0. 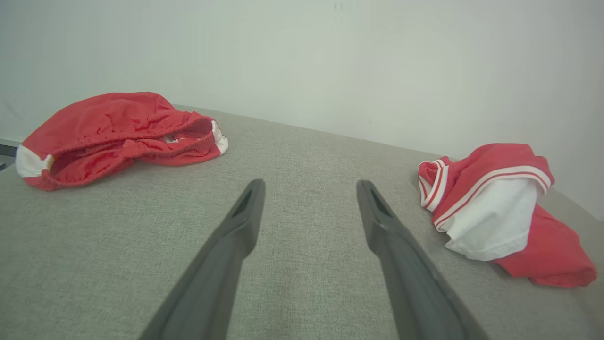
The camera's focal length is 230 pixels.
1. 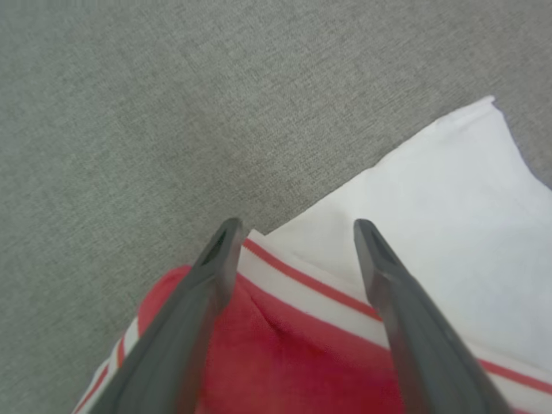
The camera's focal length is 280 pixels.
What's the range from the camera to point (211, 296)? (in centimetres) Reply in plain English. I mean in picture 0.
Roughly 6.1 cm.
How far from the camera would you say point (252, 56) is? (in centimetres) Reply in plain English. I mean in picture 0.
The camera is 57.6 cm from point (252, 56).
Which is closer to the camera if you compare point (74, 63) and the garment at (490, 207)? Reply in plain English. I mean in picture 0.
The garment at (490, 207), I think.
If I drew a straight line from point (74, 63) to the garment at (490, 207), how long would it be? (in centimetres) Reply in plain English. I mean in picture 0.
Just about 92.3 cm.
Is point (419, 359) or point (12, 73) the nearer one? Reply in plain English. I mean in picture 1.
Point (419, 359) is nearer.
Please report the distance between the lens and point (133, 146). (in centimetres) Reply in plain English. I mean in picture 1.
Estimated at 11.3 cm.
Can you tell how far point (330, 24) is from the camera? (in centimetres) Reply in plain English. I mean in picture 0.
Looks like 54.4 cm.
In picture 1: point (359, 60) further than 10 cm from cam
yes
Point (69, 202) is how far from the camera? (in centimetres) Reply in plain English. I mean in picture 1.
The depth is 10.8 cm.
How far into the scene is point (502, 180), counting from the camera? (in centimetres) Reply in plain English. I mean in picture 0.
It's about 23.5 cm away.
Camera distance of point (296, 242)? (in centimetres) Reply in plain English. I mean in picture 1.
It's 11.4 cm away.
